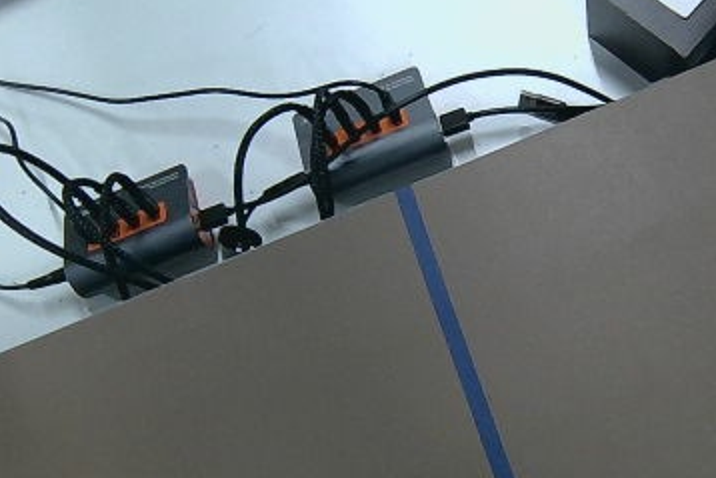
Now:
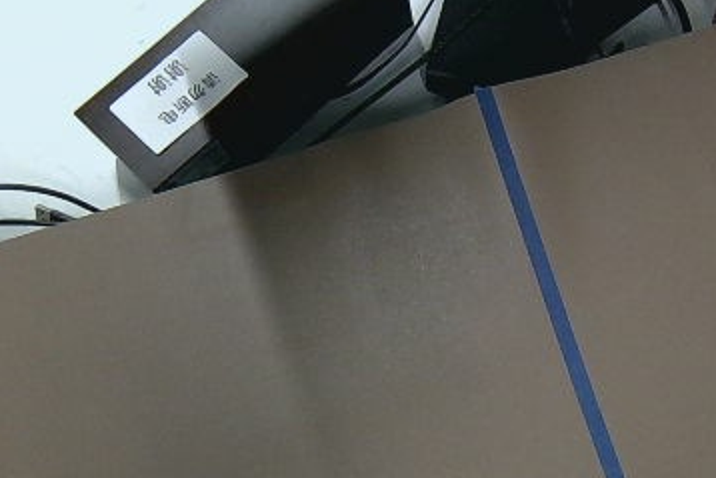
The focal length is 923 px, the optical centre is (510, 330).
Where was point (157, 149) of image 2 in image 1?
[683, 12]
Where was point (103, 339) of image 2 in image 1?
[695, 217]
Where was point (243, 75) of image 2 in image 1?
out of view
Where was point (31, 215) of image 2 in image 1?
[513, 103]
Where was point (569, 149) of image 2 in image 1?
out of view
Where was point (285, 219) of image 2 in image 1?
out of view
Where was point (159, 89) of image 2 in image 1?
out of view
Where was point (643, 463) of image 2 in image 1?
out of view
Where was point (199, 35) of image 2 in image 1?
out of view
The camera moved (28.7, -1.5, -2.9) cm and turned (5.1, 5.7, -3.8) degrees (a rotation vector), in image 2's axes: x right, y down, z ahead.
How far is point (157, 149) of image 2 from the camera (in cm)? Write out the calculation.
Match in image 1: (683, 12)
Lens distortion: small
Without the rotation = (683, 12) rotated by (-5.1, -5.7, 3.8) degrees = (603, 114)
Disparity in x = 603 - 157 = 446 px
Pixels from centre = 603 - 510 = 93 px
Depth = (focal length · move right - pixels from centre · move ahead) / disparity = (923 · 28.7 - 93 · (-2.9)) / 446 = (26490.1 - (-269.7)) / 446 = 26759.8 / 446 = 60.0 cm
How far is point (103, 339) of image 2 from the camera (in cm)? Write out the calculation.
Match in image 1: (695, 217)
Lens distortion: small
Without the rotation = (695, 217) rotated by (-5.1, -5.7, 3.8) degrees = (604, 310)
Disparity in x = 604 - 103 = 501 px
Pixels from centre = 604 - 510 = 94 px
Depth = (focal length · move right - pixels from centre · move ahead) / disparity = (923 · 28.7 - 94 · (-2.9)) / 501 = (26490.1 - (-272.6)) / 501 = 26762.7 / 501 = 53.4 cm
